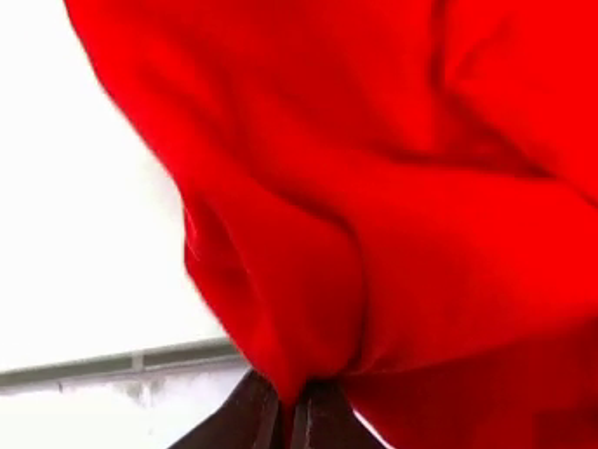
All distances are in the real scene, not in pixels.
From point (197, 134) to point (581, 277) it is 9.7 cm.
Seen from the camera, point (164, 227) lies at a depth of 19.4 cm.
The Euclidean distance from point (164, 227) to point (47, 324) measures 5.3 cm.
